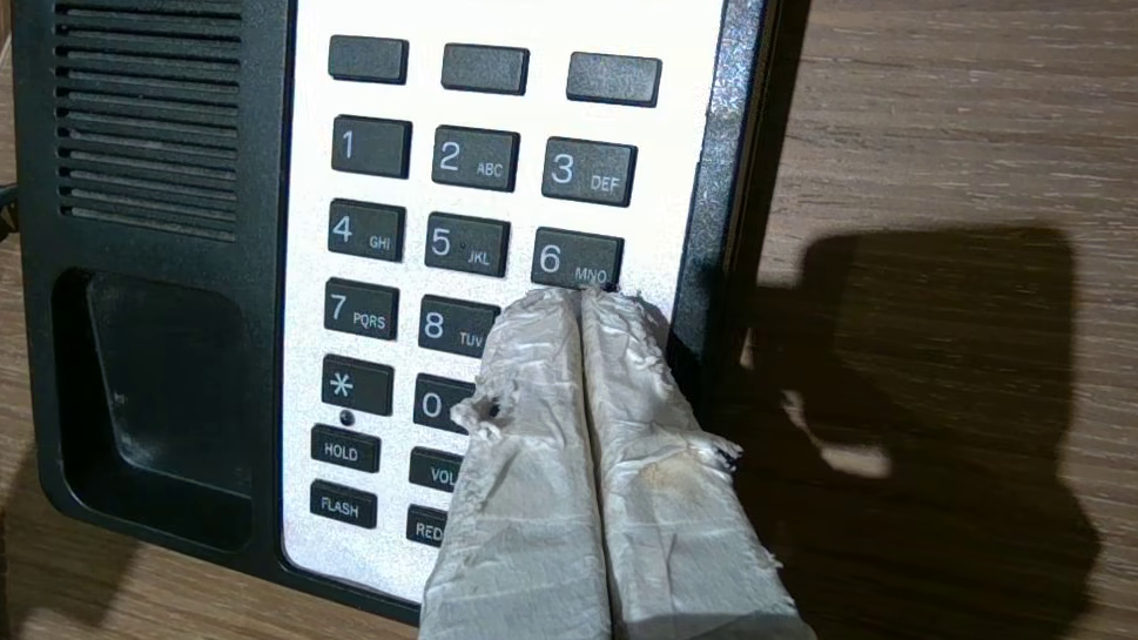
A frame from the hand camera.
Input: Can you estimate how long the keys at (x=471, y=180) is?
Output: It measures roughly 1.5 cm.
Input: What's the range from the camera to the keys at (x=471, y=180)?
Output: Looks like 13.1 cm.
